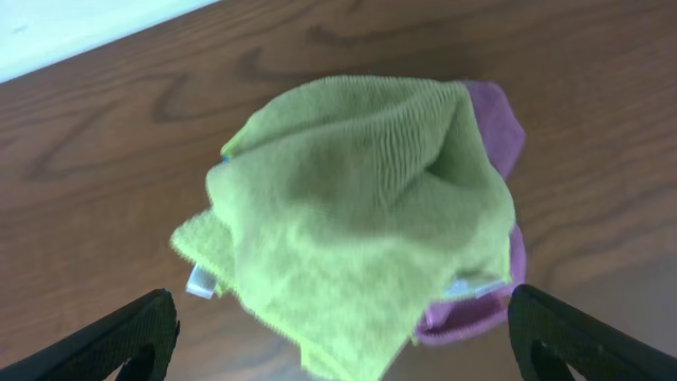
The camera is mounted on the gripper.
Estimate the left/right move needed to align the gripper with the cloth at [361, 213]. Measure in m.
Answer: About 0.012 m right, I think.
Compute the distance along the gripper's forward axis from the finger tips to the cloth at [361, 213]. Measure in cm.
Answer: 7.1 cm from the fingertips.
